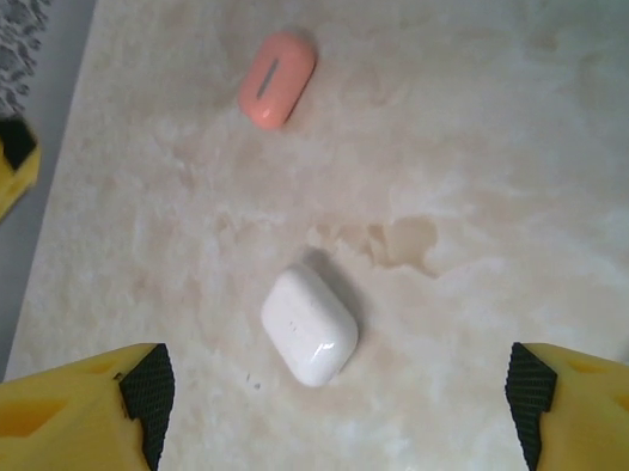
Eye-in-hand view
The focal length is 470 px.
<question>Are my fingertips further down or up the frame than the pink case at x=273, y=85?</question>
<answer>Down</answer>
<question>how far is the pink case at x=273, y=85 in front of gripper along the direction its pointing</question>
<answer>Approx. 0.214 m</answer>
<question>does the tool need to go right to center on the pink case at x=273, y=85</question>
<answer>No</answer>
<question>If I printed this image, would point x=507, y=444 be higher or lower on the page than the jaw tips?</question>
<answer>Lower</answer>
